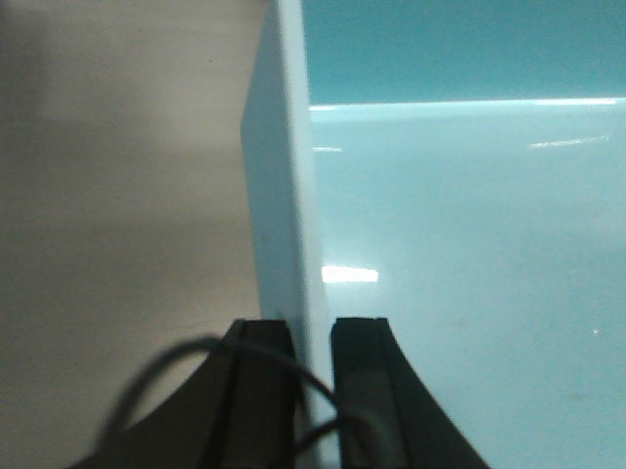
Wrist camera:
For this image, determine the depth of the surface at (x=406, y=403). Round it. 8 cm
For this image, determine the depth of the pale blue bin at (x=469, y=245). Round it. 20 cm
For this image, determine the depth of the surface at (x=421, y=409). Round it. 7 cm
For this image, determine the depth of the surface at (x=397, y=220). Round it. 20 cm
For this image, determine the depth of the surface at (x=608, y=327). Round it. 20 cm
For this image, determine the depth of the surface at (x=592, y=292). Round it. 21 cm
depth from camera for the surface at (x=492, y=399)
Round it. 19 cm
